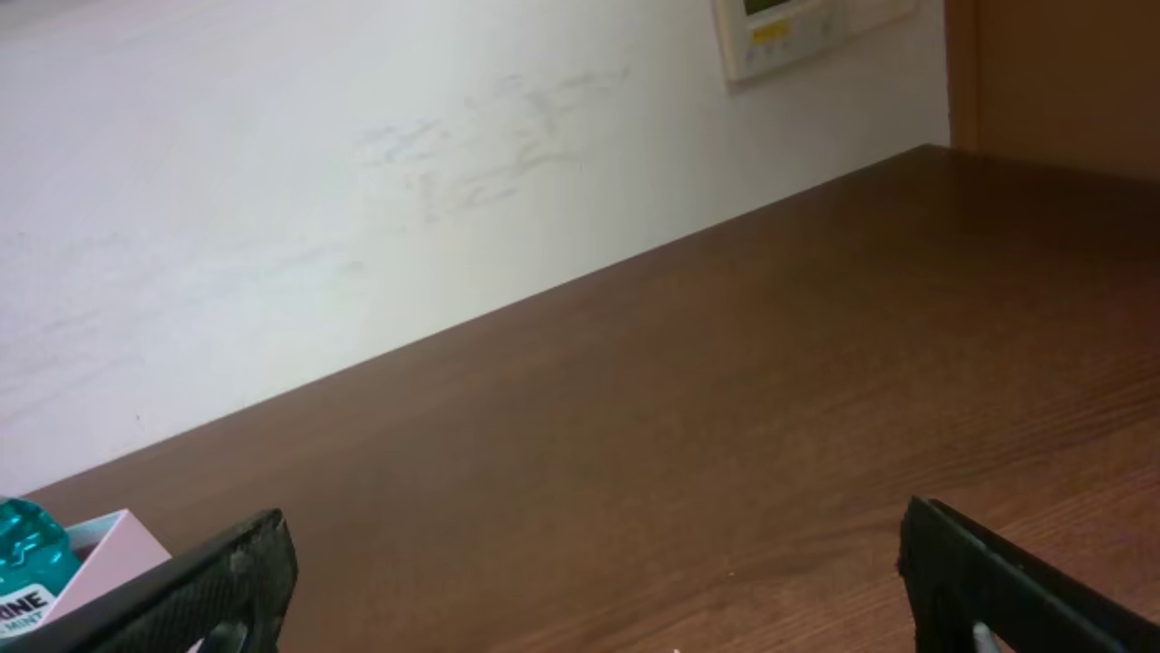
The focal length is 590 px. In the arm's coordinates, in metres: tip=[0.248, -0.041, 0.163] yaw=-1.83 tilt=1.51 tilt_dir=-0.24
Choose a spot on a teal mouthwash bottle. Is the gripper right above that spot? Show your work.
Teal mouthwash bottle: at (38, 559)
Spot straight below the gripper: below the picture
Error right in the picture ≈ -0.284 m
Error up in the picture ≈ 0.121 m
Picture right, in the arm's axes = (cos(yaw), sin(yaw)) = (cos(-1.83), sin(-1.83)) = (-0.256, -0.967)
Picture up, in the arm's axes = (-sin(yaw), cos(yaw)) = (0.967, -0.256)
Move = error right * picture right + error up * picture up = -0.284 * (-0.256, -0.967) + 0.121 * (0.967, -0.256) = (0.190, 0.244) m
Goal = tip + move = (0.248, -0.041) + (0.190, 0.244) = (0.438, 0.203) m
Length of the move = sqrt(0.190^2 + 0.244^2) = 0.309 m
Lined up (within 0.02 m)? 0.309 >= 0.02, so no
